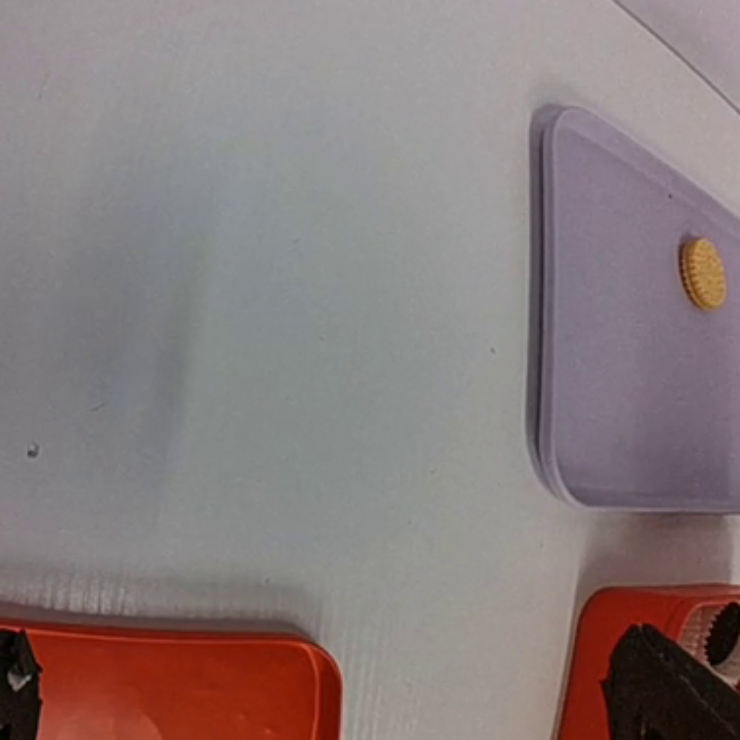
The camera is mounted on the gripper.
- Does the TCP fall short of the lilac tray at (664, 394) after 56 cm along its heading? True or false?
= False.
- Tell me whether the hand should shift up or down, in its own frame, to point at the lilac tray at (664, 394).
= down
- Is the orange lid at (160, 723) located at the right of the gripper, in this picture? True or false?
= False.
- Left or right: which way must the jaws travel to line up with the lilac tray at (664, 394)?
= right
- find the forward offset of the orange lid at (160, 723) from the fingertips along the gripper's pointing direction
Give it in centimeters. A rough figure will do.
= 6
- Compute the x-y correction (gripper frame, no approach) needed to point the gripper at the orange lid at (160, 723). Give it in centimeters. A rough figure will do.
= 6 to the left and 12 down
